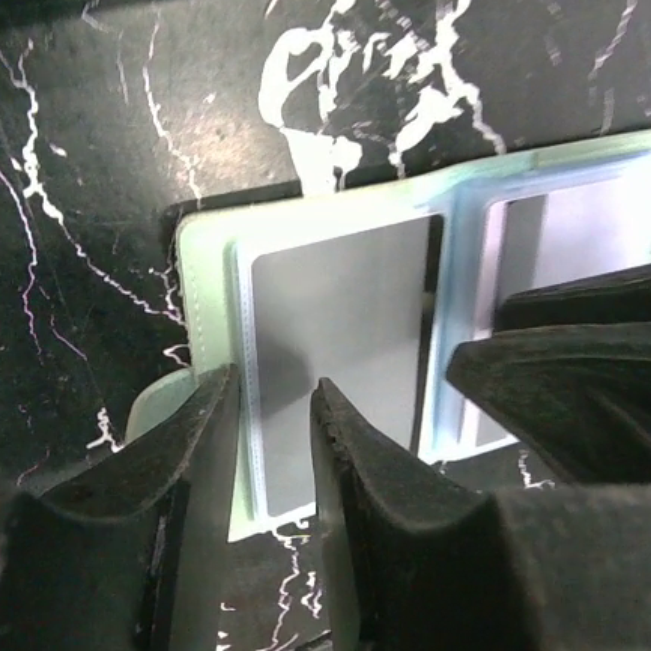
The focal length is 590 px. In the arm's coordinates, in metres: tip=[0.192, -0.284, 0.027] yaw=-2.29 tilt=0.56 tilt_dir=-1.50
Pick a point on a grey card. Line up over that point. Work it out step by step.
Grey card: at (334, 308)
Spot straight below the gripper: (266, 379)
Error right in the image ≈ 0.018 m
Error up in the image ≈ 0.017 m
Image right, in the arm's axes = (cos(yaw), sin(yaw)) = (cos(-2.29), sin(-2.29)) = (-0.659, -0.752)
Image up, in the arm's axes = (-sin(yaw), cos(yaw)) = (0.752, -0.659)
Move = error right * image right + error up * image up = 0.018 * (-0.659, -0.752) + 0.017 * (0.752, -0.659) = (0.001, -0.025) m
Goal = tip + move = (0.192, -0.284) + (0.001, -0.025) = (0.193, -0.309) m
Length of the move = sqrt(0.001^2 + (-0.025)^2) = 0.025 m
Lined up already (within 0.02 m)? 0.025 >= 0.02, so no
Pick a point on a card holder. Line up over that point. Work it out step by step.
Card holder: at (439, 308)
Spot straight below the gripper: (266, 379)
Error right in the image ≈ 0.052 m
Error up in the image ≈ 0.011 m
Image right, in the arm's axes = (cos(yaw), sin(yaw)) = (cos(-2.29), sin(-2.29)) = (-0.659, -0.752)
Image up, in the arm's axes = (-sin(yaw), cos(yaw)) = (0.752, -0.659)
Move = error right * image right + error up * image up = 0.052 * (-0.659, -0.752) + 0.011 * (0.752, -0.659) = (-0.026, -0.046) m
Goal = tip + move = (0.192, -0.284) + (-0.026, -0.046) = (0.166, -0.330) m
Length of the move = sqrt((-0.026)^2 + (-0.046)^2) = 0.053 m
Lined up already (within 0.02 m)? 0.053 >= 0.02, so no
